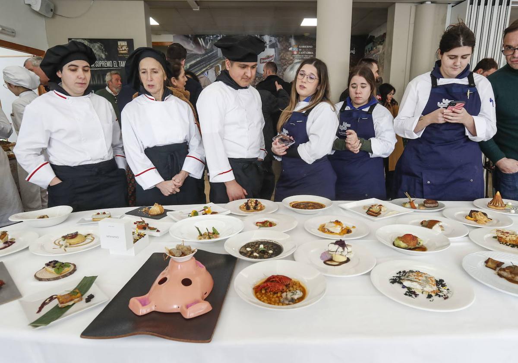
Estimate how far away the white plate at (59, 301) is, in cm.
98.0
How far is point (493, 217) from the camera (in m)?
1.633
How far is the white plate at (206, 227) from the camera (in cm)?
153.0
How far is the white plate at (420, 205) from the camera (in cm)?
187.8
